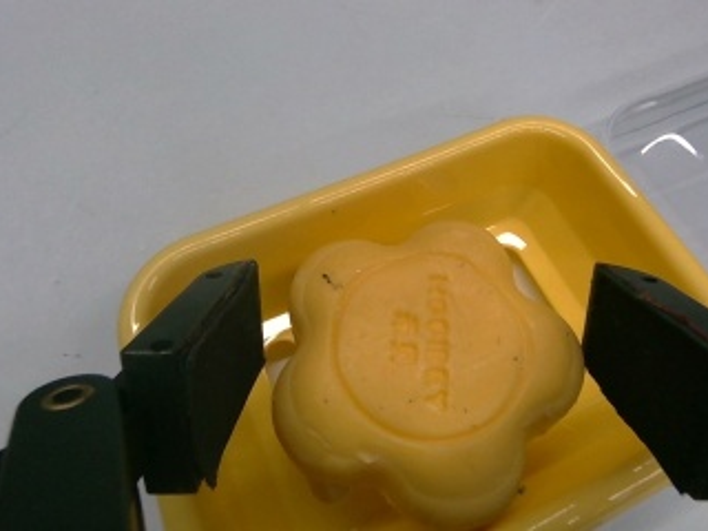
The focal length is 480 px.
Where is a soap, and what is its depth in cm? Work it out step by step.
Position in the image: (432, 372)
Edges: (391, 503), (466, 223)
Size in pixels = sqrt((466 - 391)**2 + (503 - 223)**2) = 290 px
Actual size ~ 5.9 cm
Depth = focal length * actual size / size in pixels = 480 * 5.9 / 290 = 9.8 cm
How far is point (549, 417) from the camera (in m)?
0.093
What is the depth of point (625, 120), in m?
0.178
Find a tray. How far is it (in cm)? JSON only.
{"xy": [523, 180], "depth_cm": 14.0}
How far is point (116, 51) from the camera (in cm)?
19.0
